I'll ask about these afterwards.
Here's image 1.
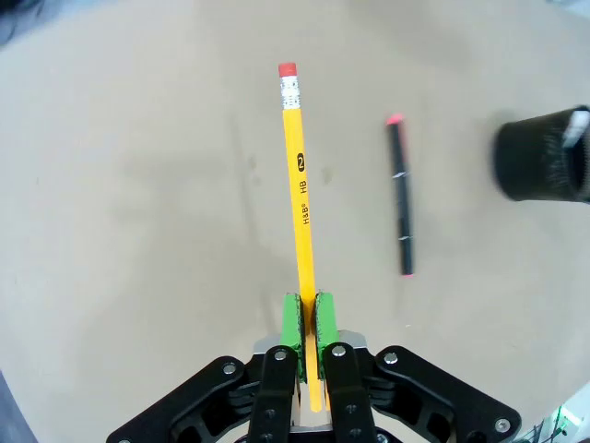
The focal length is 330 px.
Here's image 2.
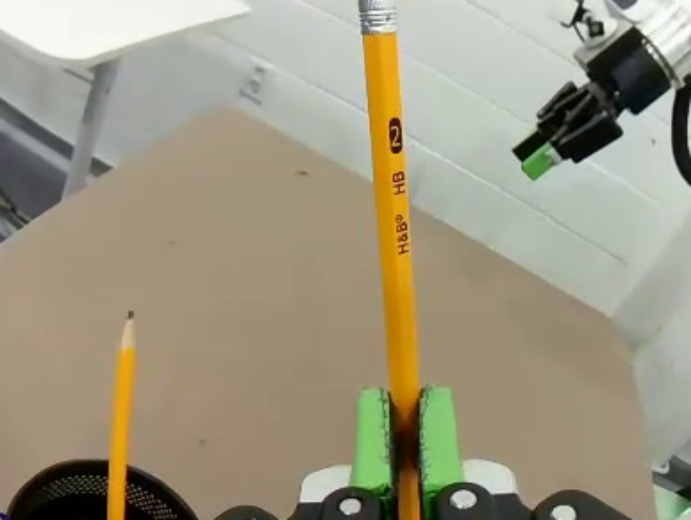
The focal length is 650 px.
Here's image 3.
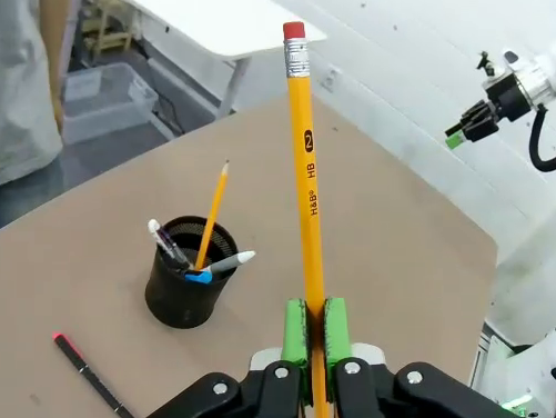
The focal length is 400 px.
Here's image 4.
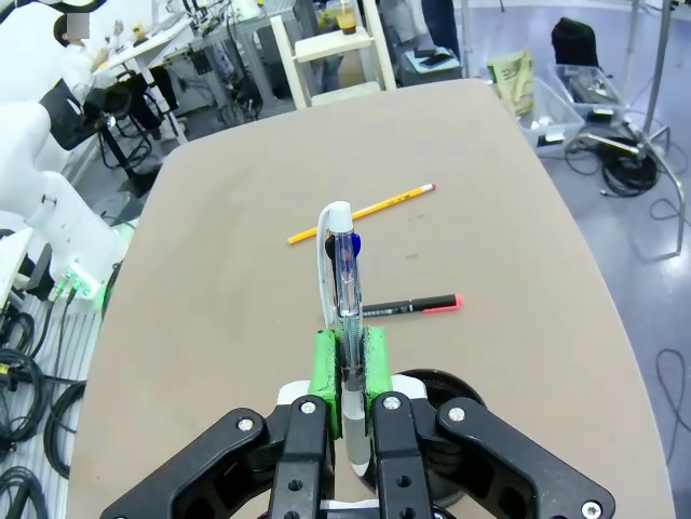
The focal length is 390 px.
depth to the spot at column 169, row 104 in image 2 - 1889 mm
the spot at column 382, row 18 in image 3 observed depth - 1617 mm
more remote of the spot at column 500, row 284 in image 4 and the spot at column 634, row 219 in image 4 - the spot at column 634, row 219 in image 4
